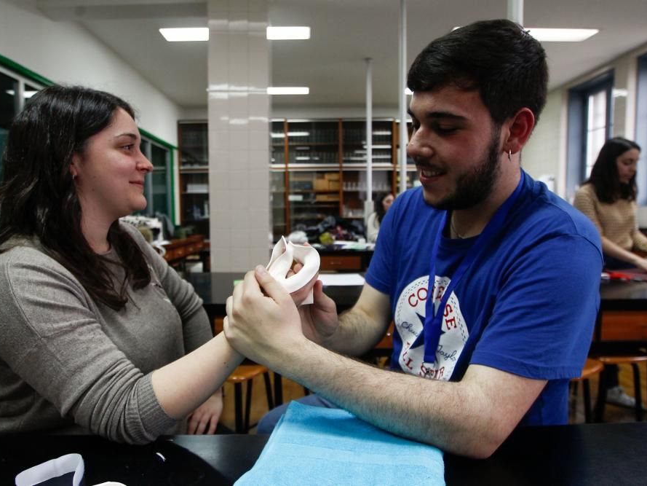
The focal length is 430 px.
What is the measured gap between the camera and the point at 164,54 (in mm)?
5619

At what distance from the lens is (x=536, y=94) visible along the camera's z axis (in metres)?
0.95

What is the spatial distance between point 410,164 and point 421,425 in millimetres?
6945

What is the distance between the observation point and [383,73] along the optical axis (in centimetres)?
663

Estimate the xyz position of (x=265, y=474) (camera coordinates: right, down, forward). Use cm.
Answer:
(-7, 30, 55)

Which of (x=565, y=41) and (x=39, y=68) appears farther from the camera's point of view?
(x=565, y=41)

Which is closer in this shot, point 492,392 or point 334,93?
point 492,392

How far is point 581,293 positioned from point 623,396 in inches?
108

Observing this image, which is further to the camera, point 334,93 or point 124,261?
point 334,93

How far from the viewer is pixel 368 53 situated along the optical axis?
581 cm

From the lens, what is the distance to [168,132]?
7692mm

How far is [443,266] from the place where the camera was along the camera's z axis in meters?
1.07

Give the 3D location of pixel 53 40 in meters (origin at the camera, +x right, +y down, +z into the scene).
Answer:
(-2.66, -1.99, 4.17)

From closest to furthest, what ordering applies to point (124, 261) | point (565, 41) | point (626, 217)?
point (124, 261) → point (626, 217) → point (565, 41)

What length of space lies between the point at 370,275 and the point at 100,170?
0.81m

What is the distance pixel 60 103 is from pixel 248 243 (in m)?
3.19

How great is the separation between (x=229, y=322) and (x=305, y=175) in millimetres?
7765

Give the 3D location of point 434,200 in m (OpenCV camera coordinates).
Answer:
(0.26, -0.10, 1.02)

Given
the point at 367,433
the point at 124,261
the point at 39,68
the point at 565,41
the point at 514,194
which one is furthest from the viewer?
the point at 565,41

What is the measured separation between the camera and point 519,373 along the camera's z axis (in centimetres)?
77

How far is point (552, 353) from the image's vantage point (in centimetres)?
79

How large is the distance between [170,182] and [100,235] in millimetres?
7374

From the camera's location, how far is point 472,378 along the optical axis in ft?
2.56
